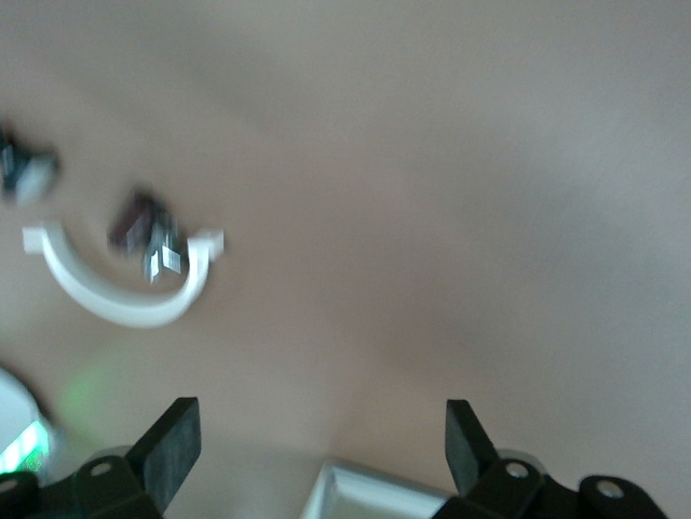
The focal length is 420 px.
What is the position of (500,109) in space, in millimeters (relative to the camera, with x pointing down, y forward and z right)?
(-118, 319, 116)

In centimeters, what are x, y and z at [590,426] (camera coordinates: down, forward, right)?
(18.0, 46.0, 26.7)

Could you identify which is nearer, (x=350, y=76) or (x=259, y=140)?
(x=350, y=76)

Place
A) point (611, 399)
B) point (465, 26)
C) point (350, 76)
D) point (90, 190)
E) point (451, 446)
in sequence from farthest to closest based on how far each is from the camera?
point (611, 399)
point (90, 190)
point (350, 76)
point (465, 26)
point (451, 446)

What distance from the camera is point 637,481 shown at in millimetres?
492

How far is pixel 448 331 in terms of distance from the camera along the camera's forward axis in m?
0.421

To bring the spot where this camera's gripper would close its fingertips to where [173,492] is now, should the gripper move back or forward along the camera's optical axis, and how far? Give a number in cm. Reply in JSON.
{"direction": "back", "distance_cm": 3.8}

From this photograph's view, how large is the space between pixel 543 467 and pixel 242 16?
0.564 meters

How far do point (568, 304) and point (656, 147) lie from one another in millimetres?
150

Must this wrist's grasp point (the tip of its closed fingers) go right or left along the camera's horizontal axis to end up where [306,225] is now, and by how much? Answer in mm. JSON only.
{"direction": "left", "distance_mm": 29}

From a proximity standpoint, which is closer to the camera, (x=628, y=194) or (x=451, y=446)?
(x=451, y=446)

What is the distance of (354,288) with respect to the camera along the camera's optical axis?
410 millimetres

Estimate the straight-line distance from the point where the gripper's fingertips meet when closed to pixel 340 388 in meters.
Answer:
0.322

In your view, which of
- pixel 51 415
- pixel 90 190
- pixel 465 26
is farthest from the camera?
pixel 51 415

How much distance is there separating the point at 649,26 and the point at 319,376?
0.418m

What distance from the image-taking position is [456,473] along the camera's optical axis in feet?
0.430

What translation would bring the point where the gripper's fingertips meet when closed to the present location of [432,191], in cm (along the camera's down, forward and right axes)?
(-12.4, 19.1, 8.1)

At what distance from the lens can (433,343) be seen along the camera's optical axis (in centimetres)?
43.0

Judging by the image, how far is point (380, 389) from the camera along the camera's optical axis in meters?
0.470

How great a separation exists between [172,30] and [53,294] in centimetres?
32.0

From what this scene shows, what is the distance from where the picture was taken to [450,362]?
0.440 metres

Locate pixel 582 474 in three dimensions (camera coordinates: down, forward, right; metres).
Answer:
(0.251, 0.497, 0.280)

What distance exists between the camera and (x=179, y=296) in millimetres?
424

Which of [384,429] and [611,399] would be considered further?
[384,429]

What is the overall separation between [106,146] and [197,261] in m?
0.128

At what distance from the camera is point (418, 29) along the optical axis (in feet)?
0.985

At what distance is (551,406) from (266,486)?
1.284 ft
